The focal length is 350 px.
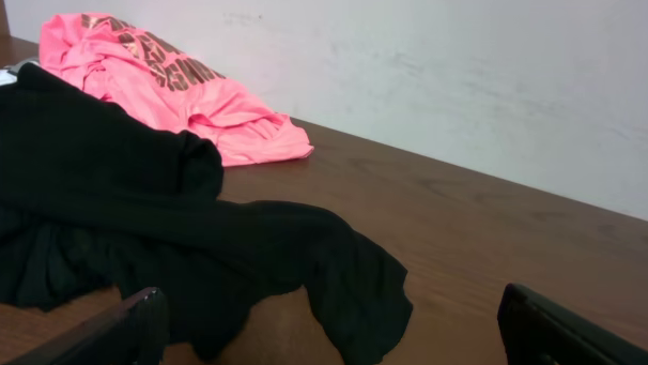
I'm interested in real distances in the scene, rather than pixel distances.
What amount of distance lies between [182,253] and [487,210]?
0.44m

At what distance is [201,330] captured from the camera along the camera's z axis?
0.24m

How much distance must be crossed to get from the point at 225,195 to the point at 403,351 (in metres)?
0.24

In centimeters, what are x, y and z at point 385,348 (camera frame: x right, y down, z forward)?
(4.9, 13.2, 27.5)

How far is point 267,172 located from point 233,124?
0.11 meters

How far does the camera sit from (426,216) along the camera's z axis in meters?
0.46

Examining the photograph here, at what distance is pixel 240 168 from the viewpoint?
0.44m

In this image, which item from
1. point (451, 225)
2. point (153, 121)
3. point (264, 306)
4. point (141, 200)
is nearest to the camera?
point (141, 200)

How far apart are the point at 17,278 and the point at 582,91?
2.405 feet

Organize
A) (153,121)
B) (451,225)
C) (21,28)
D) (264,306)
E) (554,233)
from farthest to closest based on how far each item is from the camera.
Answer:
(21,28) > (554,233) > (451,225) > (153,121) > (264,306)

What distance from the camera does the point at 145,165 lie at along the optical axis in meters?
0.29

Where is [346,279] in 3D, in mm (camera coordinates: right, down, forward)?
(20, 86, 307)

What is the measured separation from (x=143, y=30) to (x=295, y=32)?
241mm

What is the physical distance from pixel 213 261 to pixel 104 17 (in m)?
0.45

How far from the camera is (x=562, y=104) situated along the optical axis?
569mm

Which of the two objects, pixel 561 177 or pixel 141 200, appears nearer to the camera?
pixel 141 200

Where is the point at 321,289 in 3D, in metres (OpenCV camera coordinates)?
(-0.002, 0.090, 0.292)

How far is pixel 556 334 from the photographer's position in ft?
0.22

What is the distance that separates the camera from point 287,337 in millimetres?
263

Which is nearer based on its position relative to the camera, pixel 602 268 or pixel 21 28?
pixel 602 268

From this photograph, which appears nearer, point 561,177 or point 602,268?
point 602,268

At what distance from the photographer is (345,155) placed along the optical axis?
1.788ft

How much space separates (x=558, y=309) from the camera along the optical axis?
73 millimetres
